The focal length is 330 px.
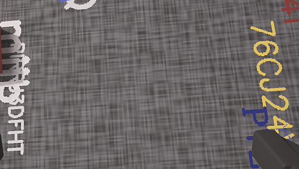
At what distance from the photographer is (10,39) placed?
260 millimetres

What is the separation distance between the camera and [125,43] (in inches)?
10.24

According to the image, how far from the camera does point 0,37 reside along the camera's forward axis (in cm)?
26.0

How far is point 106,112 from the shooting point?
24.7cm

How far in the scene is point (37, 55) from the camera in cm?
25.7

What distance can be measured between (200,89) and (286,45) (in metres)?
0.07

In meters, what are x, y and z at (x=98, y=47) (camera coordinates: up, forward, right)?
(0.030, 0.259, -0.041)

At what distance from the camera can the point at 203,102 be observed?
0.820ft

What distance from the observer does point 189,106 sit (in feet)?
0.82

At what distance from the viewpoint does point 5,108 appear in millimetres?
247

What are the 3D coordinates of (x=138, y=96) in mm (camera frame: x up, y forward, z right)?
(-10, 250, -8)

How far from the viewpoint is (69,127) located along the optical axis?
24.4 cm

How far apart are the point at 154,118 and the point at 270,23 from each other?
0.384ft

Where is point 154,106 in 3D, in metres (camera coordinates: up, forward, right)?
(-0.017, 0.249, 0.004)

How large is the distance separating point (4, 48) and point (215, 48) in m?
0.17
